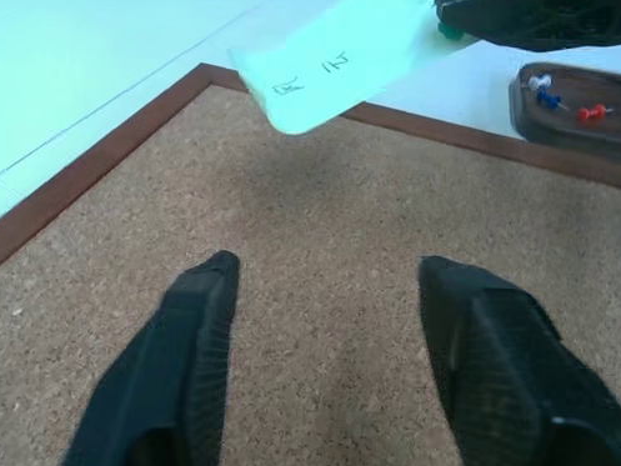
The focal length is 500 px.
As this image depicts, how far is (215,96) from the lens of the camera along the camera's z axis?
27.3 centimetres

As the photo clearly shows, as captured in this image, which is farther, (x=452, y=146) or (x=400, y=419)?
(x=452, y=146)

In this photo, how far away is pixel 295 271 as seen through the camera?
7.18 inches

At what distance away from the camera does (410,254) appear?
19.4 centimetres

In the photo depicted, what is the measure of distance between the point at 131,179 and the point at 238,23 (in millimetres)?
214

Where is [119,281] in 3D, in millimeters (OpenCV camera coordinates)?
(-68, 18, 172)

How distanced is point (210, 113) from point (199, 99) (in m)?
0.017

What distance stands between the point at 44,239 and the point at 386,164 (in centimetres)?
15.3

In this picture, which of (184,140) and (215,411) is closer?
(215,411)

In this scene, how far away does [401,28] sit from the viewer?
5.73 inches

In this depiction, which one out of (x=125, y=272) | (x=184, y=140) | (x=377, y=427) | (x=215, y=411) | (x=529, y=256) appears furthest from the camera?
(x=184, y=140)

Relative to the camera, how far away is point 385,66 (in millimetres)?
144

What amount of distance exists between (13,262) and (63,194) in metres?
0.039

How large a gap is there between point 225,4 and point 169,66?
128 mm

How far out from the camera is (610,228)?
8.44 inches

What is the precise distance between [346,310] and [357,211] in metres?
0.053

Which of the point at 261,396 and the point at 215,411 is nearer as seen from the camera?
the point at 215,411

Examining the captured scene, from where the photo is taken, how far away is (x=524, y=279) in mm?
189

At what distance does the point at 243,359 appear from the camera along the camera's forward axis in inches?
6.04

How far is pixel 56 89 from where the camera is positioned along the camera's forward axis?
0.278m

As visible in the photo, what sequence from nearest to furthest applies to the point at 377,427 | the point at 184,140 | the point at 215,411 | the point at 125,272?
1. the point at 215,411
2. the point at 377,427
3. the point at 125,272
4. the point at 184,140

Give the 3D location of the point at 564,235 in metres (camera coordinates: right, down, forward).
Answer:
(0.106, 0.001, 0.209)

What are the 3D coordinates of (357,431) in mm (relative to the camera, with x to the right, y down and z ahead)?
(13, 57, 140)
